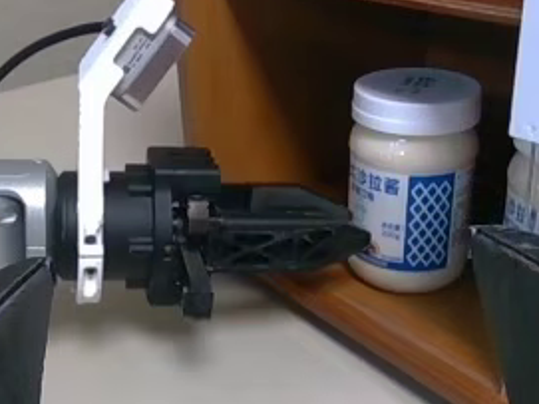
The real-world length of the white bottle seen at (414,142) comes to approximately 10 cm.
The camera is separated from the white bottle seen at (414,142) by 32 cm.
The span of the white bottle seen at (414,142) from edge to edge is 5 cm.
